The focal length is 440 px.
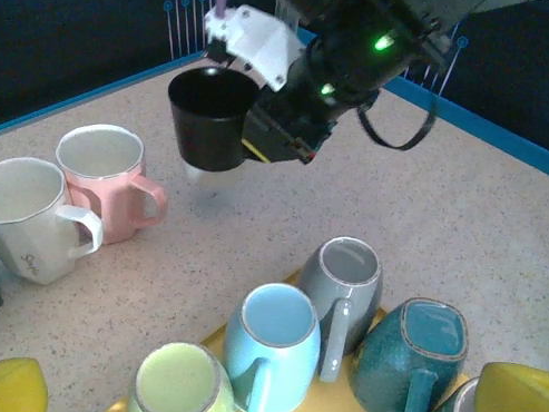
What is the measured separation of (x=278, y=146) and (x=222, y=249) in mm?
161

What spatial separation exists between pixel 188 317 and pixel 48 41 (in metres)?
0.468

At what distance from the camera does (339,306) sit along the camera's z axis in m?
0.347

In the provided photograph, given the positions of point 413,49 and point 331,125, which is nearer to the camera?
point 413,49

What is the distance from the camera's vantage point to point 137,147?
1.407ft

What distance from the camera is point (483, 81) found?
719 mm

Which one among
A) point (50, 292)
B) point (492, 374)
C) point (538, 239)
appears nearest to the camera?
point (492, 374)

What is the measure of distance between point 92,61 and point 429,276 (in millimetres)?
589

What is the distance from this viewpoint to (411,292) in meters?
0.470

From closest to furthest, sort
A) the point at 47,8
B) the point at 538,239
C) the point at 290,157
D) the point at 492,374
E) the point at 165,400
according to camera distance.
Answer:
the point at 492,374 < the point at 165,400 < the point at 290,157 < the point at 538,239 < the point at 47,8

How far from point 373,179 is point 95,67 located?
47.4cm

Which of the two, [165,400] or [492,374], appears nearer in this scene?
[492,374]

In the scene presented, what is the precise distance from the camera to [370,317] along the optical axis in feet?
1.226

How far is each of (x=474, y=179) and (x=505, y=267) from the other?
0.503ft

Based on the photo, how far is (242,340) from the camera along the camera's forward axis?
1.008ft

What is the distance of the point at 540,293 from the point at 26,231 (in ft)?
1.730

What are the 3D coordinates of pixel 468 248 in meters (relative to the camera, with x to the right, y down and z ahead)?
(0.230, 0.051, 0.523)

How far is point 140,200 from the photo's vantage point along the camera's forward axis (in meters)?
0.429

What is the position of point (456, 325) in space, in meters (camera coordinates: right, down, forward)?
(0.134, 0.089, 0.323)

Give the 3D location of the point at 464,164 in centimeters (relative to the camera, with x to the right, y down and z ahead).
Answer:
(27.3, -5.9, 63.8)

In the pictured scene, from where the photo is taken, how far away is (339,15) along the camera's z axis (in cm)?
28.4

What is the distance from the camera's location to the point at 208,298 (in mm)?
439
